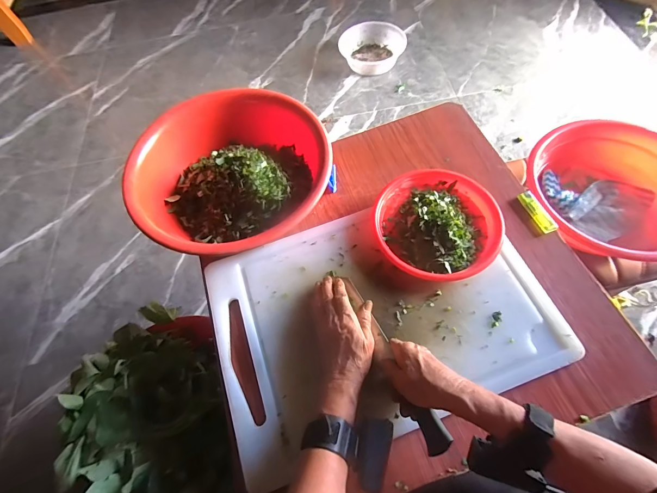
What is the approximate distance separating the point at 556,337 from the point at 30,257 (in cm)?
147.9

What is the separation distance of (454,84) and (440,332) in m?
1.348

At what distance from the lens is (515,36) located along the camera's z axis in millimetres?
1724

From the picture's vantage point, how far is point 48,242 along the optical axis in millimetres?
1126

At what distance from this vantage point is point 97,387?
1.817ft

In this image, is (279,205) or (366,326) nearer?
(366,326)

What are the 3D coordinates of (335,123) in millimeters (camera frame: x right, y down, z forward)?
(28, -504, 1335)

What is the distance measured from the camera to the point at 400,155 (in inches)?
25.42

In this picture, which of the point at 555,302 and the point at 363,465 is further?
the point at 555,302

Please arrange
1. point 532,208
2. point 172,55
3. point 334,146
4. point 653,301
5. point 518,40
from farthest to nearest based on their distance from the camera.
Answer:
point 518,40 → point 172,55 → point 653,301 → point 334,146 → point 532,208

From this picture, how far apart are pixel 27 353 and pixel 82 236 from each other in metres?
0.442

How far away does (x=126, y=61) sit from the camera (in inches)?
65.89

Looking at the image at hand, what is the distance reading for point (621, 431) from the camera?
0.835m

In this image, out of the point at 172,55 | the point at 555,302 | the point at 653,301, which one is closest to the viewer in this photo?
the point at 555,302

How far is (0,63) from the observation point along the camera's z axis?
1.738 metres

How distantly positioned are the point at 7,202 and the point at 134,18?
1.270m

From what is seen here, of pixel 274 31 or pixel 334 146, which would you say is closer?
pixel 334 146

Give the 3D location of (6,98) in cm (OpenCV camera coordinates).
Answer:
(-150.8, -69.5, 153.0)

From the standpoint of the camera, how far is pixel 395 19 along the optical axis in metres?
1.579

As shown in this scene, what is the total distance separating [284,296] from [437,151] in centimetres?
40.6

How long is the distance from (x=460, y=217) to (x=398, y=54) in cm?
123.2

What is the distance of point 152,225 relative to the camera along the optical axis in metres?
0.494

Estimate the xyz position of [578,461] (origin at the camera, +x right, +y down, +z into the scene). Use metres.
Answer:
(0.230, 0.198, 0.300)
